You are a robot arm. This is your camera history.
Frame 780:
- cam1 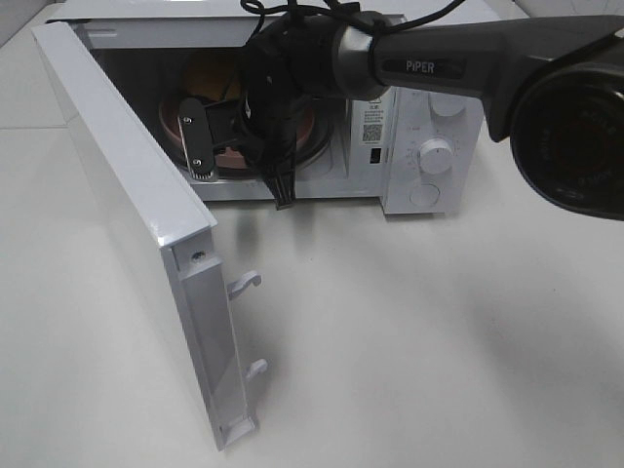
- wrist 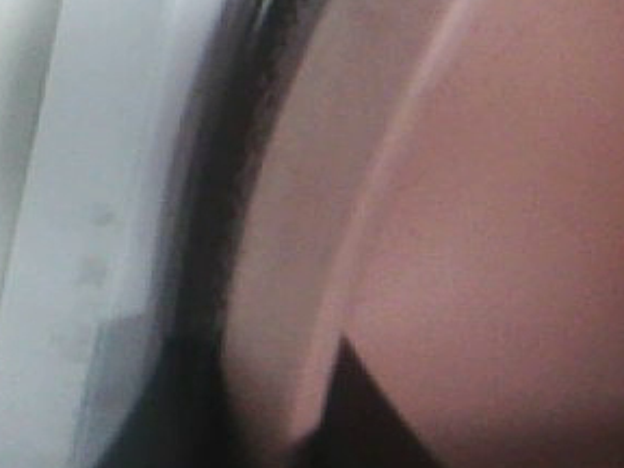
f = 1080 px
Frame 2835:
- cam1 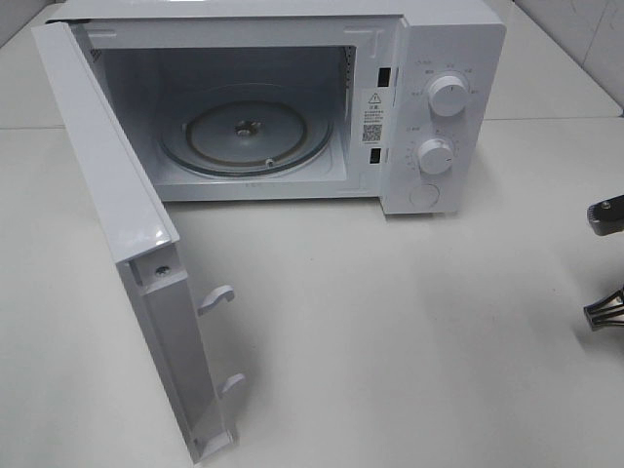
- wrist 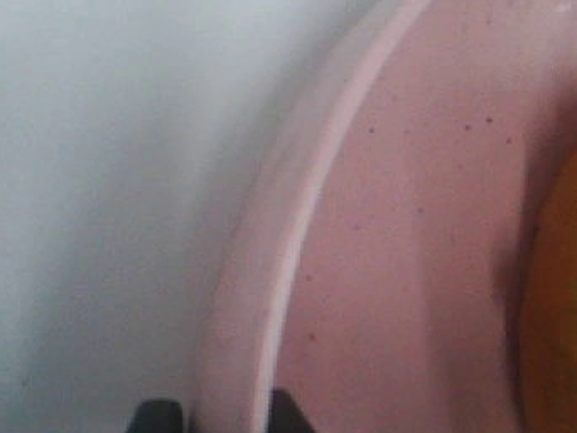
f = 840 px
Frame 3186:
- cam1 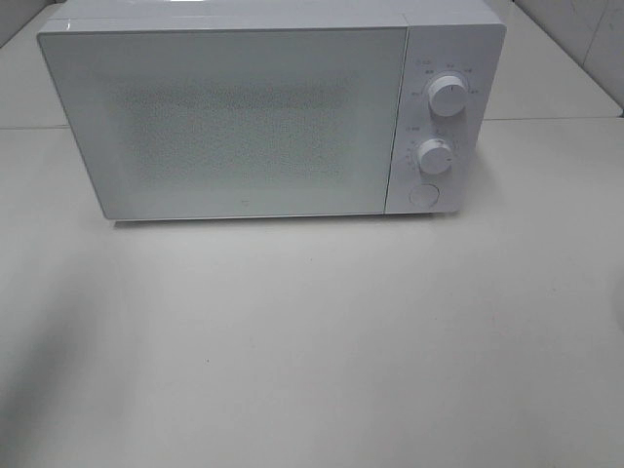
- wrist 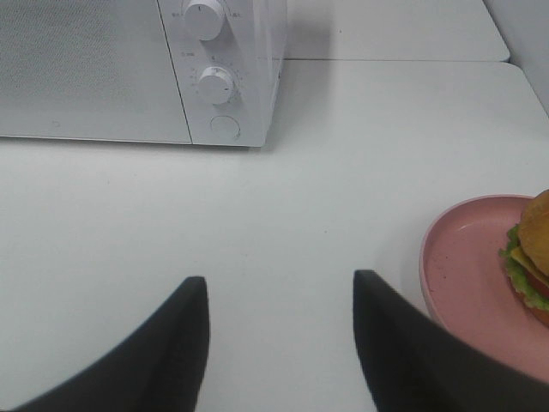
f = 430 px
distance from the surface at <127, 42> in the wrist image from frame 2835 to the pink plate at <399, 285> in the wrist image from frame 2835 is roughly 2.6 inches
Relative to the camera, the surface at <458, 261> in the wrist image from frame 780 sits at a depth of 5.4 inches.
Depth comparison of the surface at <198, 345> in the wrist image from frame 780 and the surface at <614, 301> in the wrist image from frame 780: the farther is the surface at <614, 301> in the wrist image from frame 780.
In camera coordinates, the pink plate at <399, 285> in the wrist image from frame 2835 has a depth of 6.3 inches.
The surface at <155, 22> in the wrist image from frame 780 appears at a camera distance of 5.1 inches.
